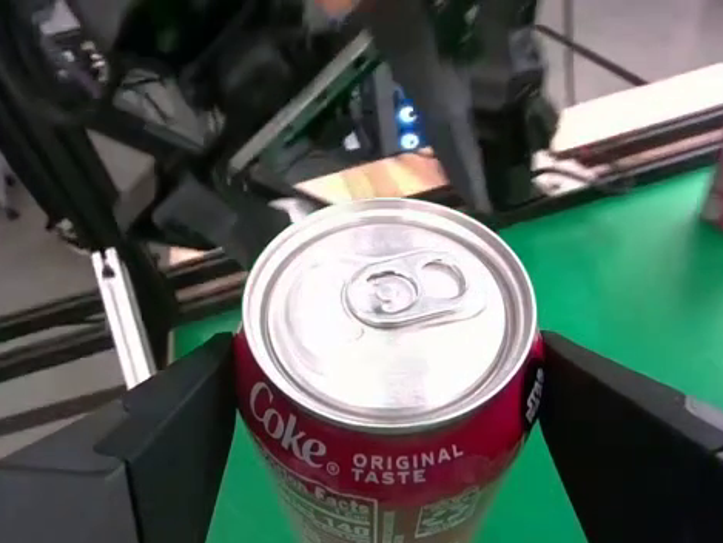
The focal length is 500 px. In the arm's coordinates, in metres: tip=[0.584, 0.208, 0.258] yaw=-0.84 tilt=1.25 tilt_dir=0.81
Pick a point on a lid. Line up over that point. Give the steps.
Lid: at (386, 310)
Where the gripper would land: (396, 358)
Gap right in the picture ≈ 0.001 m
Gap up in the picture ≈ -0.006 m, ignoring height (the point only appears above the landing spot because of the viewpoint)
Picture right, in the arm's axes = (cos(yaw), sin(yaw)) = (cos(-0.84), sin(-0.84)) = (0.667, -0.745)
Picture up, in the arm's axes = (-sin(yaw), cos(yaw)) = (0.745, 0.667)
Move = gap right * picture right + gap up * picture up = 0.001 * (0.667, -0.745) + (-0.006) * (0.745, 0.667) = (-0.004, -0.005) m
Target = tip + move = (0.584, 0.208) + (-0.004, -0.005) = (0.580, 0.203) m
Distance to move = sqrt((-0.004)^2 + (-0.005)^2) = 0.006 m
Lined up before the move (within 0.02 m)? 0.006 < 0.02, so yes
